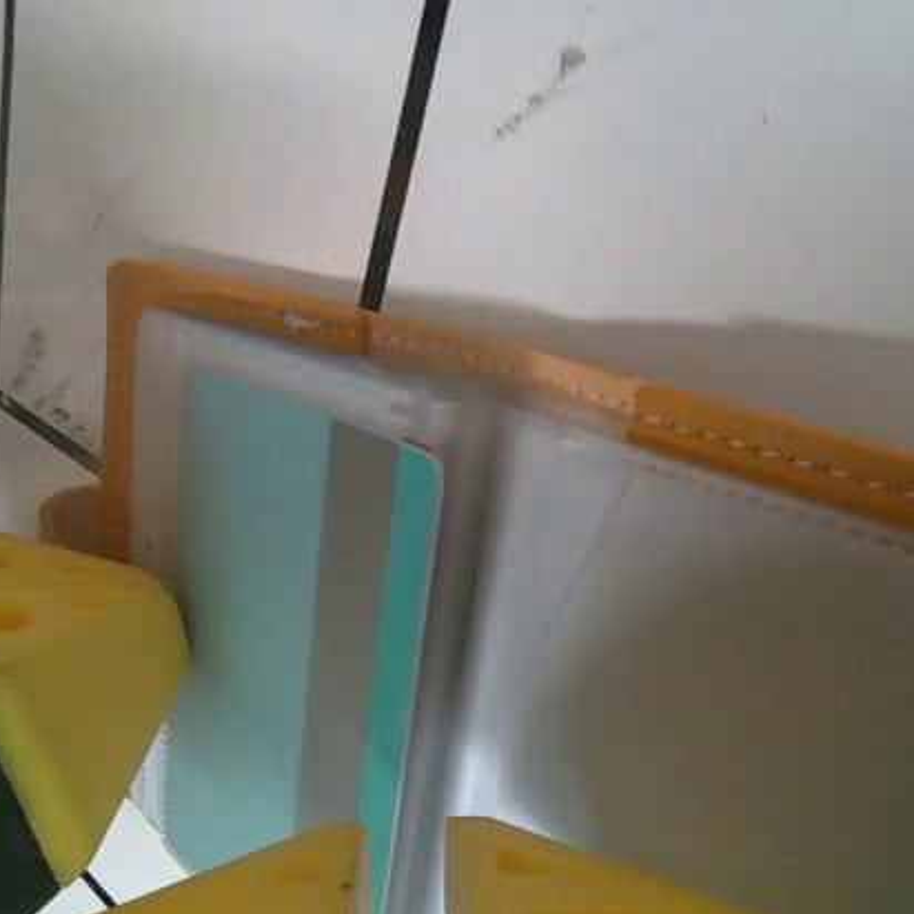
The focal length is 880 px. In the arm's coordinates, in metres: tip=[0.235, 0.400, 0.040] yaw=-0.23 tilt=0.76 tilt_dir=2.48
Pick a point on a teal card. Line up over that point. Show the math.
Teal card: at (249, 602)
Where the gripper would land: (533, 785)
Gap right in the picture ≈ -0.044 m
Gap up in the picture ≈ 0.020 m
Picture right, in the arm's axes = (cos(yaw), sin(yaw)) = (cos(-0.23), sin(-0.23)) = (0.974, -0.228)
Picture up, in the arm's axes = (-sin(yaw), cos(yaw)) = (0.228, 0.974)
Move = gap right × picture right + gap up × picture up = -0.044 × (0.974, -0.228) + 0.020 × (0.228, 0.974) = (-0.038, 0.030) m
New position = tip + move = (0.235, 0.400) + (-0.038, 0.030) = (0.197, 0.430) m
Distance to move = √((-0.038)² + 0.030²) = 0.048 m
Lined up before the move (within 0.02 m)? 0.048 ≥ 0.02, so no
